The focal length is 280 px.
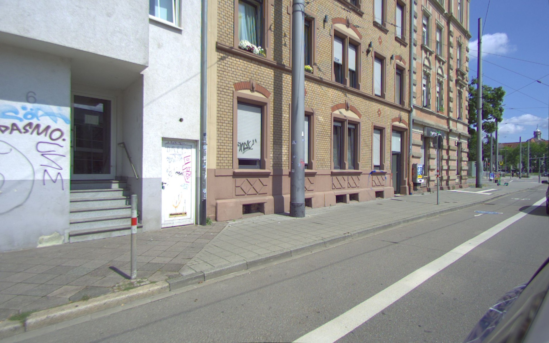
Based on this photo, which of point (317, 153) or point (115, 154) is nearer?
point (115, 154)

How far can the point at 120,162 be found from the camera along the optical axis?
25.2ft

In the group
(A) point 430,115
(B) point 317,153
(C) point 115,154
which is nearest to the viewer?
(C) point 115,154

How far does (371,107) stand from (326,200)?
5033 millimetres

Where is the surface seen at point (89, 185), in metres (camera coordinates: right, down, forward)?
(-4.31, 0.39, 6.73)

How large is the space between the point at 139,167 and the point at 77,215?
153cm

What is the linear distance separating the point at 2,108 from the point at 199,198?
4044 mm

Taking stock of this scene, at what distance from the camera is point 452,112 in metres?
19.6

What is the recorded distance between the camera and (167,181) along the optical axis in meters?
6.86

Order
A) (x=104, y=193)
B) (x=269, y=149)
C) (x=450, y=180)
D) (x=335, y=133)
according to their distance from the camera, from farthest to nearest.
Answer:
(x=450, y=180) > (x=335, y=133) > (x=269, y=149) > (x=104, y=193)

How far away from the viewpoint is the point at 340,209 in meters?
9.80

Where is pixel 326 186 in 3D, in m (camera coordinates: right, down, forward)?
(2.10, 0.66, 10.70)

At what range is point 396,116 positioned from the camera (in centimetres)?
1437

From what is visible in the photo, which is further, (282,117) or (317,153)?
(317,153)

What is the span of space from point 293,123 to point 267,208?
2569mm

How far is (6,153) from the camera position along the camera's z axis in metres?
4.85

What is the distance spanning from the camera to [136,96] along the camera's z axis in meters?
6.75

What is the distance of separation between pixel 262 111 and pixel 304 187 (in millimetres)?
2580

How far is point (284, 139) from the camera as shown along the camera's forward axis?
30.3ft

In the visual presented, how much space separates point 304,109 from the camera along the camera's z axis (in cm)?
983

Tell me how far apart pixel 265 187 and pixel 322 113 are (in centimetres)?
374

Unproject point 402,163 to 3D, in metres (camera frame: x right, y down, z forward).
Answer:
(7.19, -0.22, 15.48)

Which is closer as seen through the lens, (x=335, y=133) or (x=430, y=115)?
(x=335, y=133)
